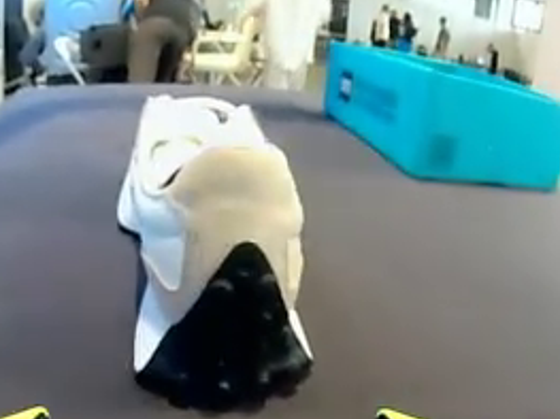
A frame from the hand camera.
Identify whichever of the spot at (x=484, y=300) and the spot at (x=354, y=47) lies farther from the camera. The spot at (x=354, y=47)
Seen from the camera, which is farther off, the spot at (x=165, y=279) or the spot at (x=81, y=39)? The spot at (x=81, y=39)
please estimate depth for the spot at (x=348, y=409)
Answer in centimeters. 21.2 centimetres
